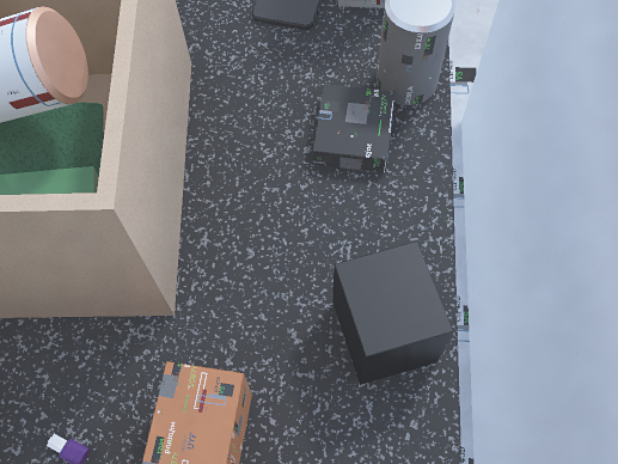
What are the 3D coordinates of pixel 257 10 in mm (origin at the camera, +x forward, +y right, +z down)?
(826, -60, -257)

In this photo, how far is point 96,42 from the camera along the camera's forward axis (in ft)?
2.46

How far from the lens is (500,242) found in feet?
3.96

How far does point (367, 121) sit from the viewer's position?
73.4 cm

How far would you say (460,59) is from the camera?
1.73 m

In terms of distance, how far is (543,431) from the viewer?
3.004 ft

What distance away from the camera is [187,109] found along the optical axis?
2.521 ft

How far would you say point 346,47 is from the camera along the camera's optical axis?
81.1 cm

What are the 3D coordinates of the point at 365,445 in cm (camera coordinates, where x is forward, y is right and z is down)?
(62.1, 4.9, 18.6)

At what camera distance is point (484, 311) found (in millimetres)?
1302

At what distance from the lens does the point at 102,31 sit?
0.73 meters
